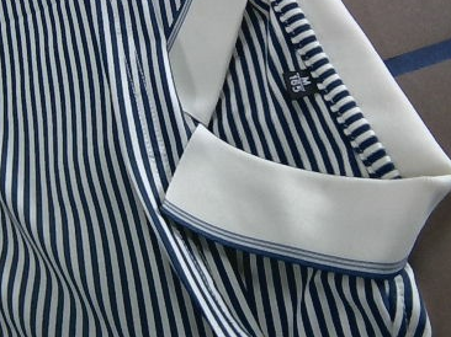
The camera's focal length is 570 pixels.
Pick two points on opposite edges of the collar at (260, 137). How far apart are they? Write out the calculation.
Physical size ≈ 11.9 cm
Edge pixels: (164, 202), (379, 58)
Size in the image = √((379 − 164)² + (202 − 58)²) = 259 px
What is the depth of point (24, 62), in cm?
34.7
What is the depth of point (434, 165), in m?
0.229
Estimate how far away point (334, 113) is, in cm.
26.0
